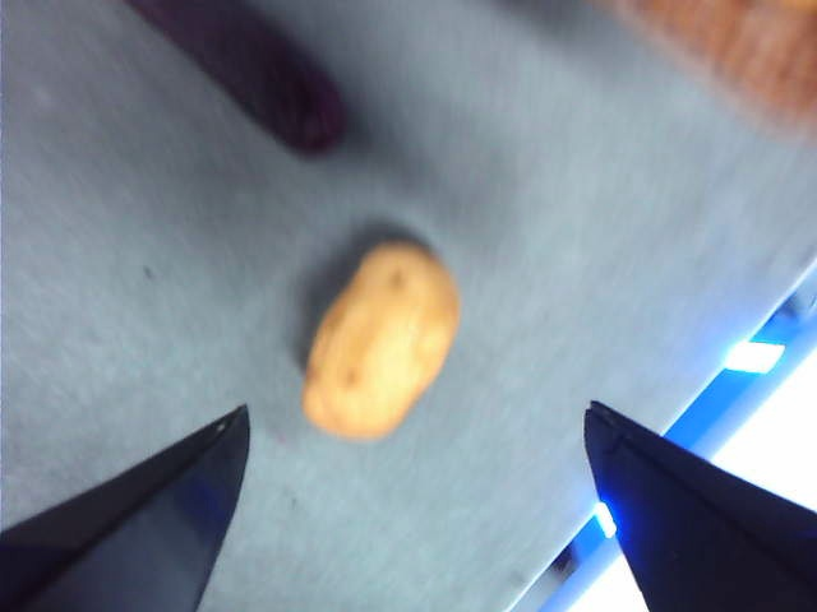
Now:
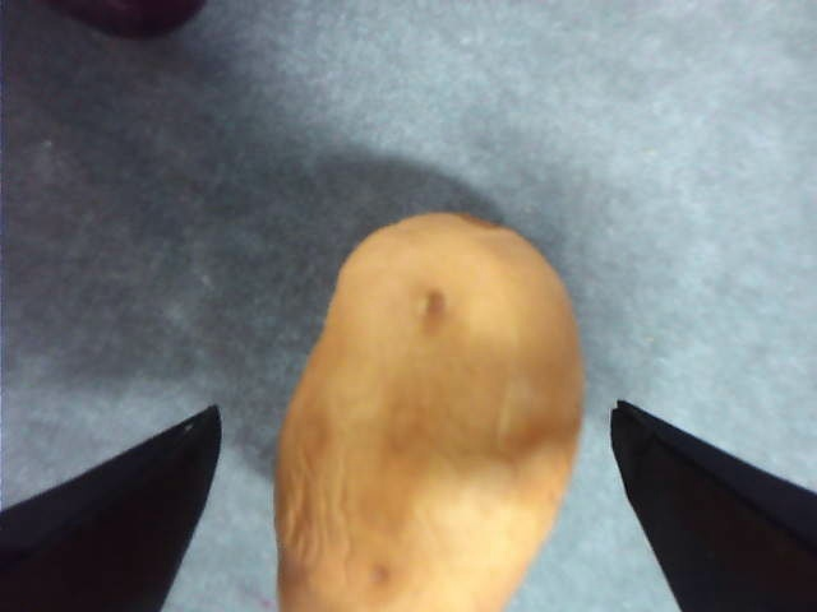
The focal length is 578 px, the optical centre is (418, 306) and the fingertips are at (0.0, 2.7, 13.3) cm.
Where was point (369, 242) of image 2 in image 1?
[377, 252]
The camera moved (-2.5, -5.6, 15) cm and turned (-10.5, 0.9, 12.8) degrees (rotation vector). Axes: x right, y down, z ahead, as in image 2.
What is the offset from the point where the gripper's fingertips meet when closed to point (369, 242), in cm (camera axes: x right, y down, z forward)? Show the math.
Match in image 1: (377, 252)
Lens distortion: small
With the camera's turn undone = (377, 252) rotated by (10.5, -0.9, -12.8) degrees = (343, 155)
Shift in y = 155 − 242 = -87 px
Pixels from centre = 155 − 306 = -151 px
Depth = (focal length × move down − pixels from centre × move ahead) ÷ shift = (578 × (-5.6) − (-151) × 15) ÷ (-87) = (-3236.8 − (-2265)) ÷ (-87) = -971.8 ÷ (-87) = 11.2 cm
Right of the camera = (x − centre x) × depth ÷ focal length = (369 − 418) × 11.2 ÷ 578 = -0.9 cm
Down from the camera = (y − centre y) × depth ÷ focal length = (242 − 306) × 11.2 ÷ 578 = -1.2 cm
Offset = (right, down, depth) − fingertips = (-0.9, -1.2, 11.2) − (0.0, 2.7, 13.3) = (-0.9, -3.9, -2.1) cm
Between the fingers? no
